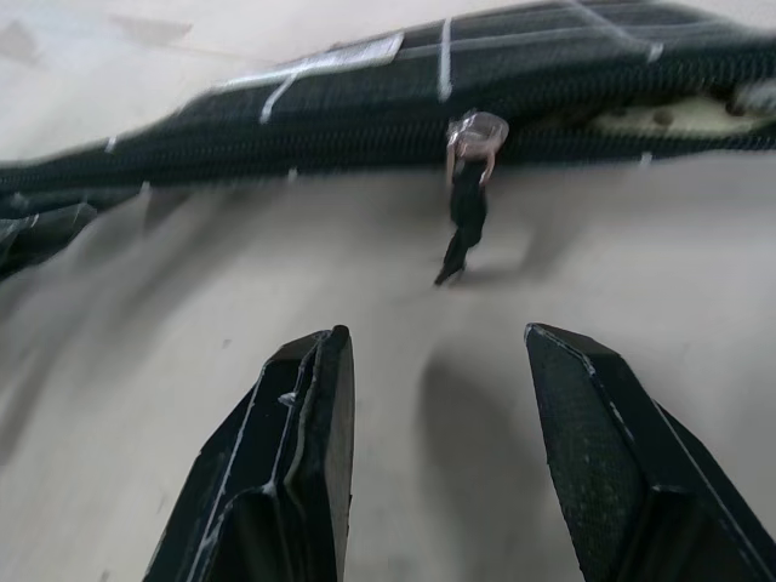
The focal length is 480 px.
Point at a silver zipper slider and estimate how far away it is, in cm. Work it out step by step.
Position in the image: (478, 133)
Edges: (448, 149), (498, 150)
Apparent span = √((498 - 448)² + (150 - 149)²) = 50 px
True span ≈ 1.1 cm
Distance = focal length × true span / apparent span = 480 × 1.1 / 50 = 10.6 cm
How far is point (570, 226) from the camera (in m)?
0.14
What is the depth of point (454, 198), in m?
0.12
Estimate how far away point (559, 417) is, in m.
0.08
